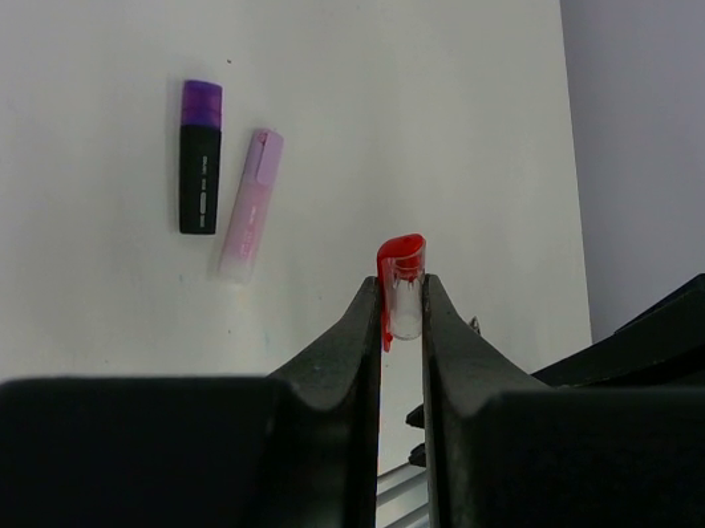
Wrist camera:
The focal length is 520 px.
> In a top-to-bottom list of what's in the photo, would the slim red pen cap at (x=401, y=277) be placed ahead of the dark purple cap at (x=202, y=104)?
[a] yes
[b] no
b
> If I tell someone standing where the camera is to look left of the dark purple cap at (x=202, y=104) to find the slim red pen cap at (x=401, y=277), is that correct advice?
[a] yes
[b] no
b
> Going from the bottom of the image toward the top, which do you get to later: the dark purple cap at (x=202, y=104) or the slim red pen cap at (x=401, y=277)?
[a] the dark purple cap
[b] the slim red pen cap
a
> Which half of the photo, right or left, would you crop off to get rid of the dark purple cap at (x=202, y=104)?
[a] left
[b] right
a
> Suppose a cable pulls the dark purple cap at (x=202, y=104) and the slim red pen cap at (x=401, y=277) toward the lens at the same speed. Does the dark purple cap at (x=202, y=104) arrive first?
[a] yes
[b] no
b
